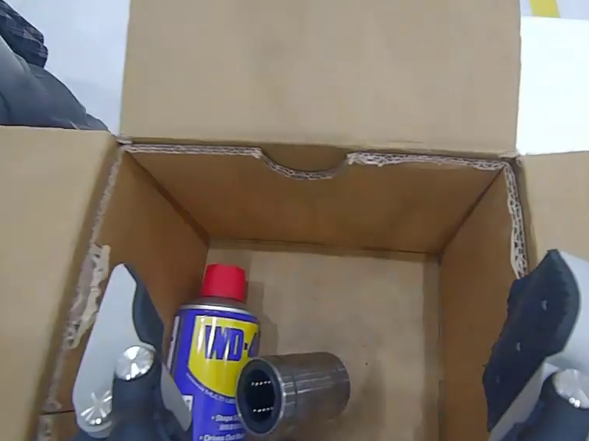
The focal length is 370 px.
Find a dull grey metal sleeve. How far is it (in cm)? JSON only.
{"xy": [297, 386], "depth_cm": 23.9}
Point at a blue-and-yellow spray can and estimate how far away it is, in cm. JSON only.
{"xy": [214, 355], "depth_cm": 25.4}
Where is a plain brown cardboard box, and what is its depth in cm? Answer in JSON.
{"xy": [317, 42], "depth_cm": 20.7}
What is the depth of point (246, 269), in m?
0.339
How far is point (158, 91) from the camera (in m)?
0.211
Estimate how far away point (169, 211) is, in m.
0.267
